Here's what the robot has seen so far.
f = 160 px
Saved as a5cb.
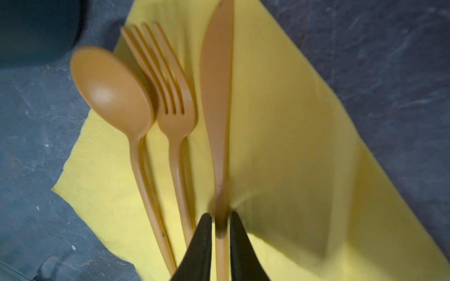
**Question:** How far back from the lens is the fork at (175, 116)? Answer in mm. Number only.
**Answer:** 81

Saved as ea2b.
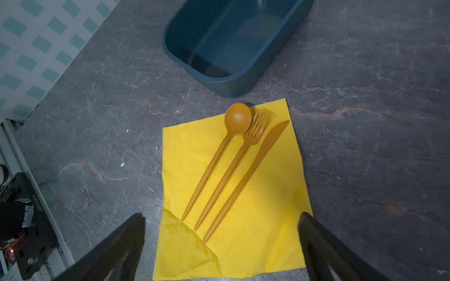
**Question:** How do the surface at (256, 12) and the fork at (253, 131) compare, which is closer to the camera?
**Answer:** fork at (253, 131)

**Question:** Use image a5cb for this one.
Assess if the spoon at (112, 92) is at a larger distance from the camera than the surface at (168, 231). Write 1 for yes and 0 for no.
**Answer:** 0

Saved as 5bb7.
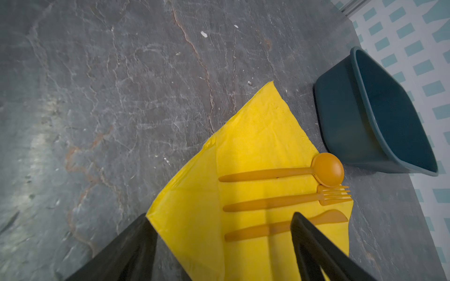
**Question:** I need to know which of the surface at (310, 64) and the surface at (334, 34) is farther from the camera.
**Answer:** surface at (334, 34)

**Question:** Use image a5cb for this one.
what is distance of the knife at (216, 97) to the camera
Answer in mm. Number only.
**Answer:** 71

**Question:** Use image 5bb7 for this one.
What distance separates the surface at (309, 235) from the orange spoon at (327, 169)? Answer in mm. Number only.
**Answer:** 150

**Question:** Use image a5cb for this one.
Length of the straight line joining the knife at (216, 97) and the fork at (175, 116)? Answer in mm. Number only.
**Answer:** 25

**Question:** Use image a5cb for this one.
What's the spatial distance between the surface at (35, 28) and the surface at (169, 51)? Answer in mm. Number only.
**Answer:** 54

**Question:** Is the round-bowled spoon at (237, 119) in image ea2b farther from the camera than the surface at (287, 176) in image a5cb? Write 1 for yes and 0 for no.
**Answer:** 1

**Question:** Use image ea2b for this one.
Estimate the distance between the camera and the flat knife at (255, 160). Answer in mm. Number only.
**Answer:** 217

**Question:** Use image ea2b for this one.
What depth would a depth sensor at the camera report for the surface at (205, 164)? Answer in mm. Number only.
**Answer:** 235

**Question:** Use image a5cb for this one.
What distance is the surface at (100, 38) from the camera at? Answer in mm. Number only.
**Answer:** 85

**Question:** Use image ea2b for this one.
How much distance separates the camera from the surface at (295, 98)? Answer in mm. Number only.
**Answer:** 228

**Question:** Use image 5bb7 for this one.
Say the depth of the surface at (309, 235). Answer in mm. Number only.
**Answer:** 76

